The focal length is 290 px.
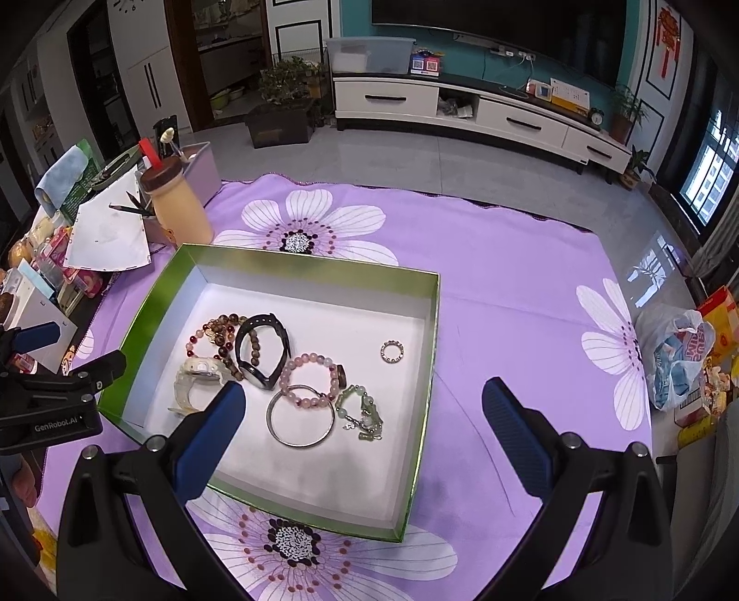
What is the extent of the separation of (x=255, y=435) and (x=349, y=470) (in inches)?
3.55

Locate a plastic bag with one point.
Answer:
(679,361)

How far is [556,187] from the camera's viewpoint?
128.5cm

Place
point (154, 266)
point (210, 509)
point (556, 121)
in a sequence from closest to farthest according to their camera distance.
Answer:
point (210, 509) < point (154, 266) < point (556, 121)

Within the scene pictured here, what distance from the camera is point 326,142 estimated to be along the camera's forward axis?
148.3 centimetres

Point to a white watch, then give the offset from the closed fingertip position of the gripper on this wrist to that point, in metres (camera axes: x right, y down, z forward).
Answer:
(199, 375), offset (-0.158, 0.034, 0.100)

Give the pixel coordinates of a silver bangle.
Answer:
(300, 419)

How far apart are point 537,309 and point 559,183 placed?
1564mm

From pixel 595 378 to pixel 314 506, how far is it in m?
0.32

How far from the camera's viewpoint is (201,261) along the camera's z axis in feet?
0.94

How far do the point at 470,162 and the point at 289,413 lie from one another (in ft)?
5.08

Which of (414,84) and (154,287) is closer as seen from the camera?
(154,287)

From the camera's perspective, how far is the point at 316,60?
4.432ft

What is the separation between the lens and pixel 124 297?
0.32m

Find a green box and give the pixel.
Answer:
[139, 319]

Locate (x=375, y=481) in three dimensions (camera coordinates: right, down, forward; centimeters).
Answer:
(0.8, 15.0, 20.2)

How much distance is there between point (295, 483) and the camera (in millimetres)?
201

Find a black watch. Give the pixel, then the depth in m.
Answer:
(259,347), 0.273 m

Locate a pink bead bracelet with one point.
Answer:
(307, 377)

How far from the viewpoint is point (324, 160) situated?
1.36 meters

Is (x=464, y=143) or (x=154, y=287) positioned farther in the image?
(x=464, y=143)

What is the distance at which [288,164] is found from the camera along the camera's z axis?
135.8cm

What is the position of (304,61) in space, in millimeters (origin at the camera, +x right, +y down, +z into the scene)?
(-389, -1529, 1303)
